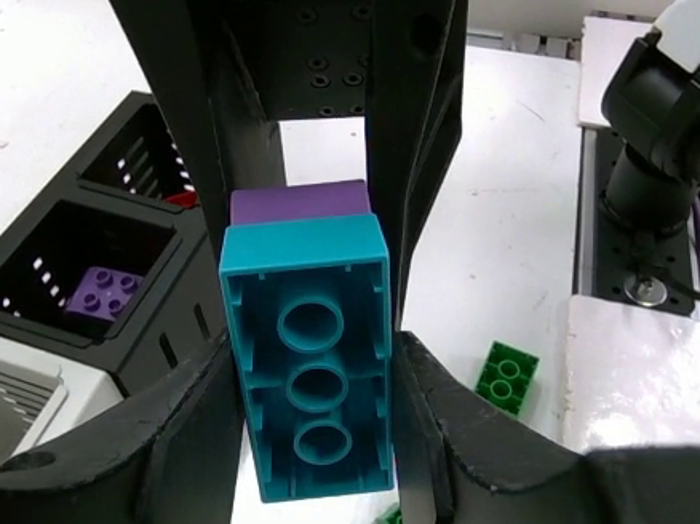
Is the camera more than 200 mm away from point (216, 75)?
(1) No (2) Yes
1
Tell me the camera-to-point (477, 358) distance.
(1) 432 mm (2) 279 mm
1
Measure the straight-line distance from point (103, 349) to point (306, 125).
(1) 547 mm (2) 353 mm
2
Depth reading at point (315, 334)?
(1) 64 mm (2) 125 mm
2
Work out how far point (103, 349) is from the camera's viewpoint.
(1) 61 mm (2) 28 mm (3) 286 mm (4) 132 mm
3
